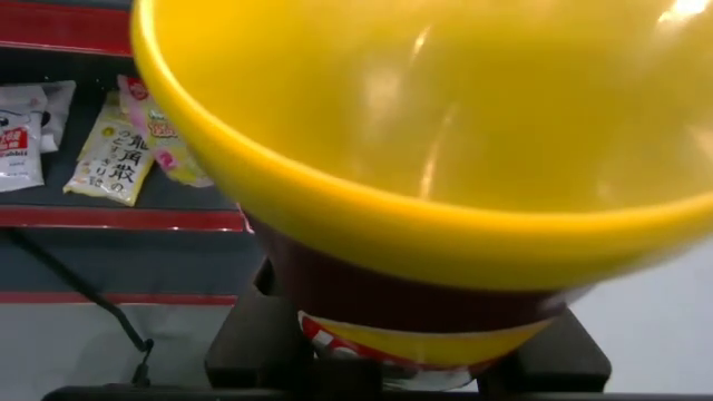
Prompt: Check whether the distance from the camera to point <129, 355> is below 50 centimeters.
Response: no

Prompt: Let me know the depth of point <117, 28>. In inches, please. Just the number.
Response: 13.6

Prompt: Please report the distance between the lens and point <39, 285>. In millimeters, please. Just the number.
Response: 993

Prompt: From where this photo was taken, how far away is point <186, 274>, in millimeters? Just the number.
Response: 1042

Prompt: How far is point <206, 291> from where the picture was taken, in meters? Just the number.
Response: 1.030

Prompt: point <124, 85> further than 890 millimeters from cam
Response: no

